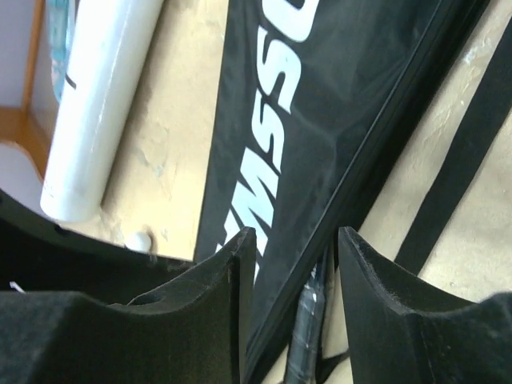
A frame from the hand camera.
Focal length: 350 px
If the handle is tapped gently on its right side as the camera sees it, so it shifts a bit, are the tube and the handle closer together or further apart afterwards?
closer together
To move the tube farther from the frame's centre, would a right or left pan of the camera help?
right
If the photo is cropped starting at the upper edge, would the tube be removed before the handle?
yes
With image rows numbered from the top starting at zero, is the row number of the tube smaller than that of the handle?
yes
